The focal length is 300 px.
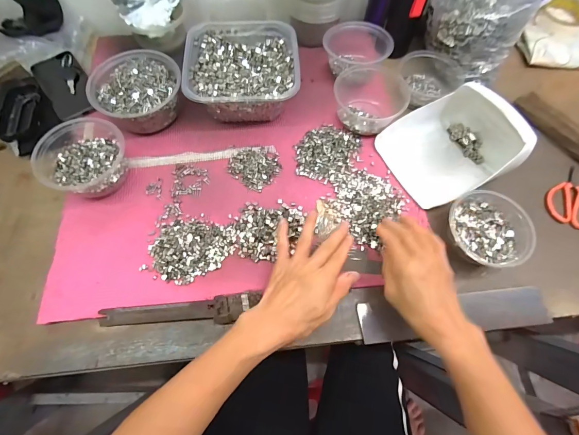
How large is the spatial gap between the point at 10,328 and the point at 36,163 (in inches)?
8.42

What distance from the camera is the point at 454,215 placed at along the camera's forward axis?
1.352ft

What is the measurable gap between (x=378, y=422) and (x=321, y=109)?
544 mm

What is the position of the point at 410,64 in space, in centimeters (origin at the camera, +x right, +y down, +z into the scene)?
(22.1, -27.9, 55.0)

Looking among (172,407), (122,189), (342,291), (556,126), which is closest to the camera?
(172,407)

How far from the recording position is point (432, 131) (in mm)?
516

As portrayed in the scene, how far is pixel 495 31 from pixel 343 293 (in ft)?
1.548

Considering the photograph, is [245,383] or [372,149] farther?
[245,383]

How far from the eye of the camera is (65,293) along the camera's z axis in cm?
38.8

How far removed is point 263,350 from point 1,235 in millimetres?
417

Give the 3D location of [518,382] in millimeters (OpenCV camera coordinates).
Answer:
(678, 486, 888)

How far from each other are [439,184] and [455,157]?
0.065m

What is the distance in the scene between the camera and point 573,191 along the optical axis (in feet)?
1.538

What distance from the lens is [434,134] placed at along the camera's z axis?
508mm

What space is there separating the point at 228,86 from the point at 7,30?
468mm

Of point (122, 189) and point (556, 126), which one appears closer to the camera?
point (122, 189)

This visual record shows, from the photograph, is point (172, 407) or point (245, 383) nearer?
point (172, 407)

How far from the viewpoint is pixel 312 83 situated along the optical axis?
0.542 metres

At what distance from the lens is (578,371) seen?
634mm

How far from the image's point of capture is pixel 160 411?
293 millimetres

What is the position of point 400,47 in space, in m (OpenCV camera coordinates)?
(0.214, -0.329, 0.581)

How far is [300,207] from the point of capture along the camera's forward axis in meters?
0.442

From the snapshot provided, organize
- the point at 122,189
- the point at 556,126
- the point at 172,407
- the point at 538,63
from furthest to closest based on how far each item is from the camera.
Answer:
the point at 538,63
the point at 556,126
the point at 122,189
the point at 172,407
